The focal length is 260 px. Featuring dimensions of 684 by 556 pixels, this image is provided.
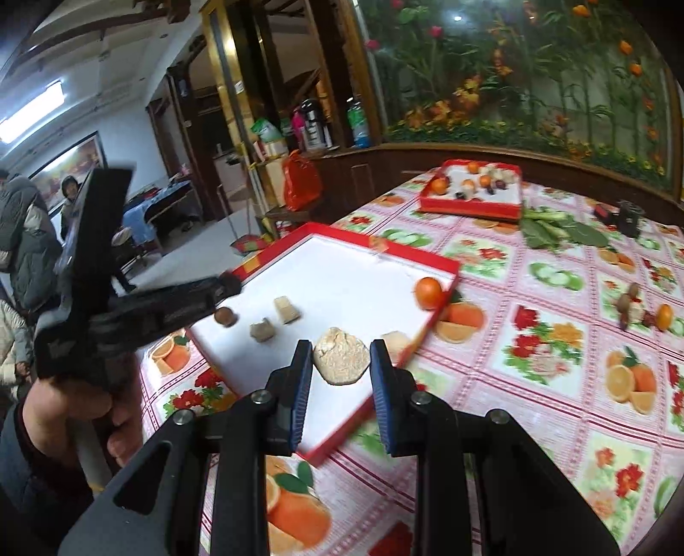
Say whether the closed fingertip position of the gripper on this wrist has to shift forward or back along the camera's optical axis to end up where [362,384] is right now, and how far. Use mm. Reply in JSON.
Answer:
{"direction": "forward", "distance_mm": 86}

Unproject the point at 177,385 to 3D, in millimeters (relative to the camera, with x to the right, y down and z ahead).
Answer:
(-183, 118, 242)

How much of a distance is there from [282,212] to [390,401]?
1.58 m

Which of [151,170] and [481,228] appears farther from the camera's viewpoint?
[151,170]

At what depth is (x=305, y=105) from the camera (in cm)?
157.5

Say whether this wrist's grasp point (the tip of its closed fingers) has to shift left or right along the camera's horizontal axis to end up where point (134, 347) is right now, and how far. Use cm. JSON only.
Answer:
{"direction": "left", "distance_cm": 9.7}

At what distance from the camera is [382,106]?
126.4cm

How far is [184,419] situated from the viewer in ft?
0.20

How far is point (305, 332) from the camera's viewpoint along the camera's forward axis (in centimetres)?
27.5

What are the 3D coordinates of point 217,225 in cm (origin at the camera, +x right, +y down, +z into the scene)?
(-166.2, -78.1, 328.3)

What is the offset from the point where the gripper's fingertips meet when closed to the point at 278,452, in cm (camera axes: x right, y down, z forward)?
(-1.8, 1.3, -6.6)

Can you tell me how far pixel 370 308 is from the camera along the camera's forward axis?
289 millimetres

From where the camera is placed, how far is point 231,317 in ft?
0.99

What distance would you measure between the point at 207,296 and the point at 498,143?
1387 millimetres

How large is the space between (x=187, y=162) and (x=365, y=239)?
4049 millimetres

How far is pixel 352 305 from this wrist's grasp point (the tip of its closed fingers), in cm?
17.0

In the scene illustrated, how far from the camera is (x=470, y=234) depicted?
0.38 m

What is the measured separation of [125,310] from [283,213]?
1.52 metres

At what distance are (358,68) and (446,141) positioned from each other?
2.144 ft

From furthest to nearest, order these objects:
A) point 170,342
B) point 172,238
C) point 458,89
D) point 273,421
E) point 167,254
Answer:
point 172,238 > point 167,254 > point 458,89 > point 170,342 > point 273,421

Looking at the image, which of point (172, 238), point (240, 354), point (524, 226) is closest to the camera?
point (240, 354)

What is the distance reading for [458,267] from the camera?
27.8 cm

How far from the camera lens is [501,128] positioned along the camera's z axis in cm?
95.2

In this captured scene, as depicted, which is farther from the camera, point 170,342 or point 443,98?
point 443,98

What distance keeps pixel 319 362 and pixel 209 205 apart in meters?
3.90

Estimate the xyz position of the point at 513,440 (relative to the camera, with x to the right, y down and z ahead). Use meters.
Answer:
(0.048, 0.044, 0.051)

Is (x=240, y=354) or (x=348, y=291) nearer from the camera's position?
(x=240, y=354)
